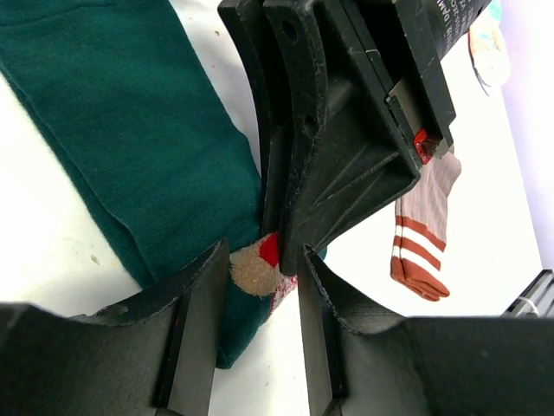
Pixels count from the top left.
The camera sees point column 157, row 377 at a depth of 6.4 cm.
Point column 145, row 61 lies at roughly 16.1 cm from the camera.
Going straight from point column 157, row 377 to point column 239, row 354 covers 11.0 cm.
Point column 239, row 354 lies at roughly 16.7 cm from the camera.
